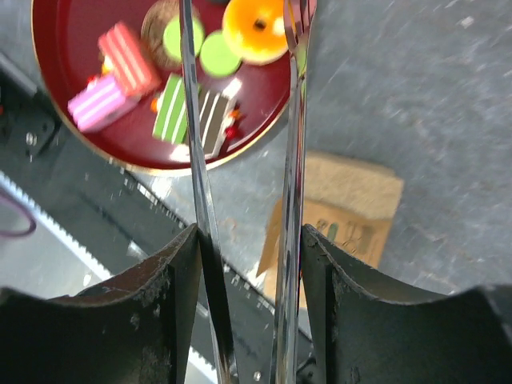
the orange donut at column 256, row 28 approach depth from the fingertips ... 230 millimeters
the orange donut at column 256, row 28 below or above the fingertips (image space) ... above
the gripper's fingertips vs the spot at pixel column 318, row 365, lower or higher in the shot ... higher
